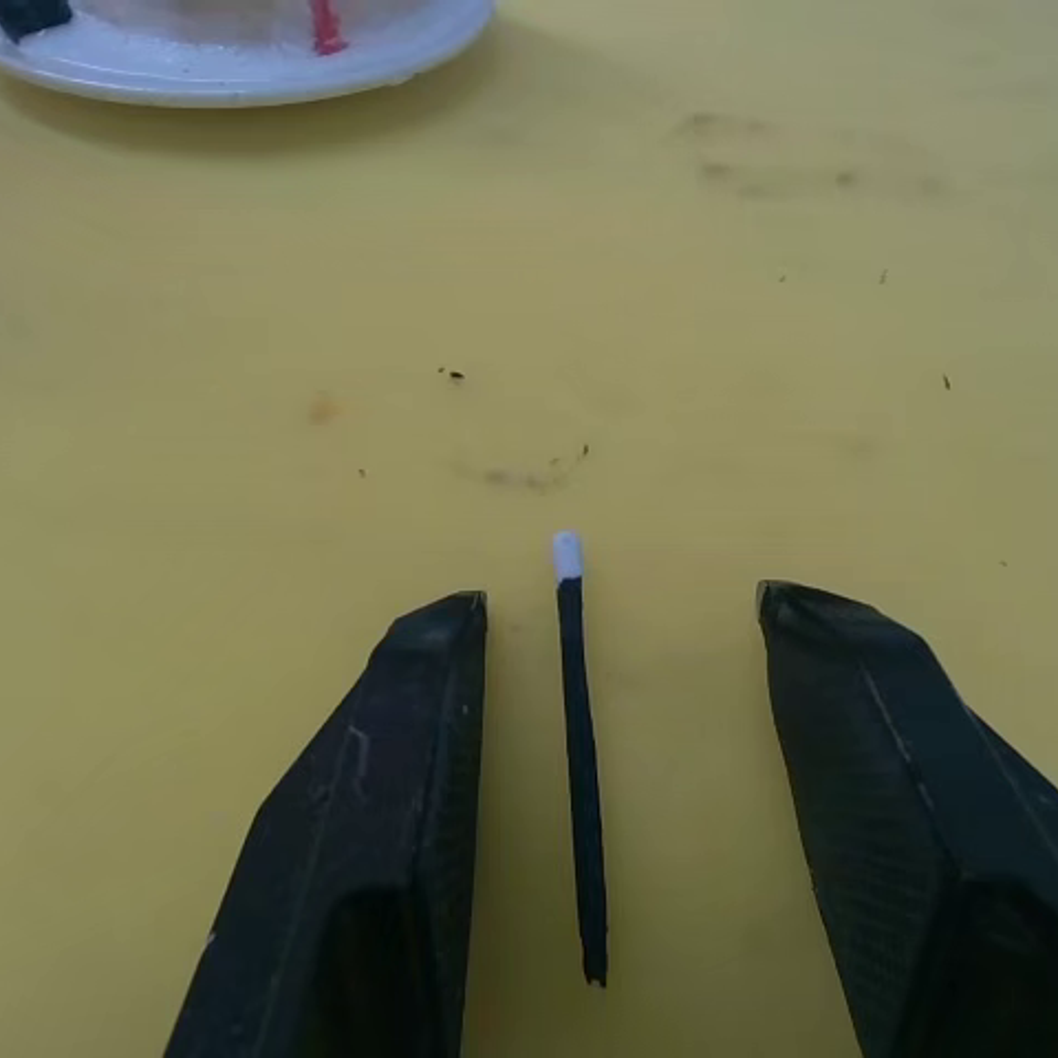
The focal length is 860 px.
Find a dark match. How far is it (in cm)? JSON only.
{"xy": [580, 750], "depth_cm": 9.5}
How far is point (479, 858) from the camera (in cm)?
8.6
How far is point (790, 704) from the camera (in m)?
0.091
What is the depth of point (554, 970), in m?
0.080
